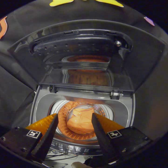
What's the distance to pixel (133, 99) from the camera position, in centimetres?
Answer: Around 20.4 centimetres.
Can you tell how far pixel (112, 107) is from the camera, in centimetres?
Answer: The depth is 24.8 centimetres.
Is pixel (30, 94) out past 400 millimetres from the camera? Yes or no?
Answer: yes
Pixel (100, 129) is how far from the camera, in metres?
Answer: It's roughly 0.092 metres from the lens.
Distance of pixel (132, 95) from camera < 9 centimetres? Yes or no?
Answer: no
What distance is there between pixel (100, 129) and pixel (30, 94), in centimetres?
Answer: My estimate is 111.9 centimetres.
